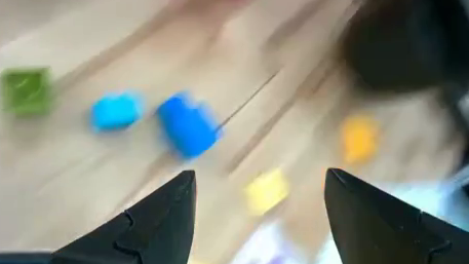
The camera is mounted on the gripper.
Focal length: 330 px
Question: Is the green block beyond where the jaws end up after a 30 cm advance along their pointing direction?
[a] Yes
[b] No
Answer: b

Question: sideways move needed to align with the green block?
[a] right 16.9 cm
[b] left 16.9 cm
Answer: b

